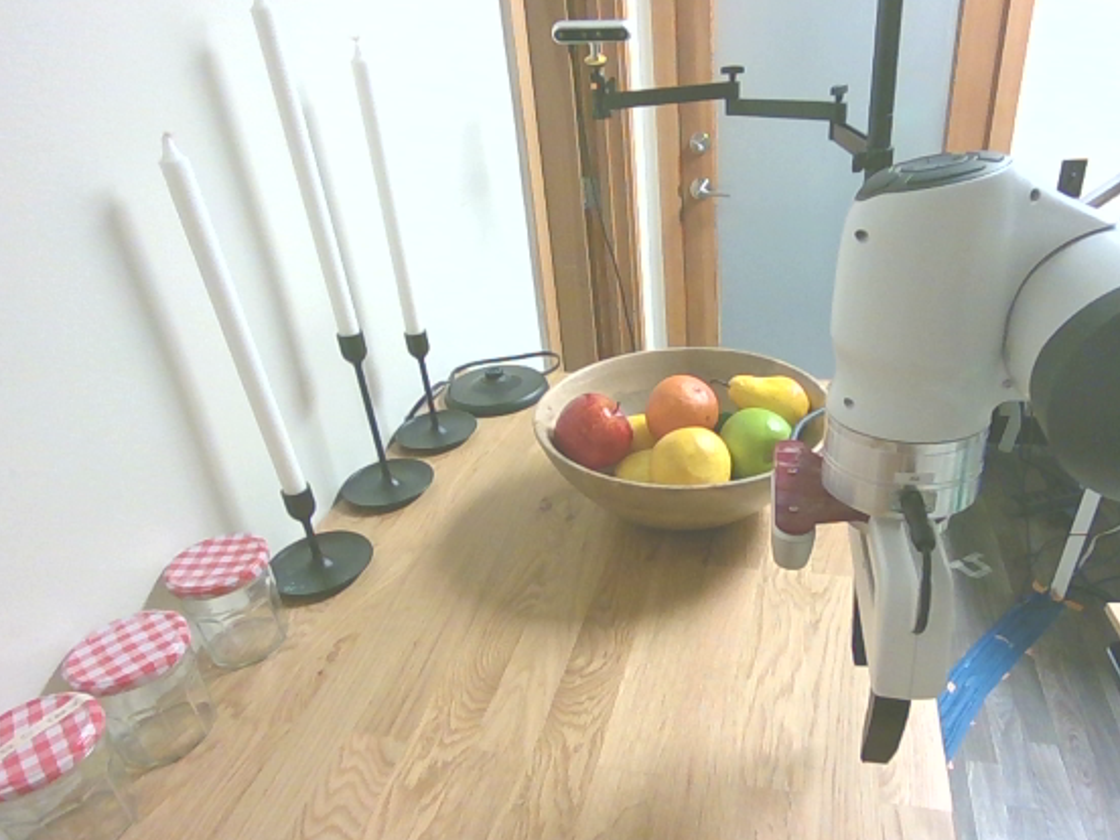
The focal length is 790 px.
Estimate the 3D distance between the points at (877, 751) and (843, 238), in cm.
31.0
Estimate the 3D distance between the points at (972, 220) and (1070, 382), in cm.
8.7
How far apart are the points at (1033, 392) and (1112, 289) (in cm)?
5.9
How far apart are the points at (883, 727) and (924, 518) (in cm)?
15.4
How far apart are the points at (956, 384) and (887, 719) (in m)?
0.208
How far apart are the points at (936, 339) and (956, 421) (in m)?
0.047
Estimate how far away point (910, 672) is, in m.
0.395
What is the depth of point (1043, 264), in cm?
37.9
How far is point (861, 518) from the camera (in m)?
0.448
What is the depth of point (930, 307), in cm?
36.9
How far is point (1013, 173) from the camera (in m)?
0.359
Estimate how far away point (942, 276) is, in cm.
36.3
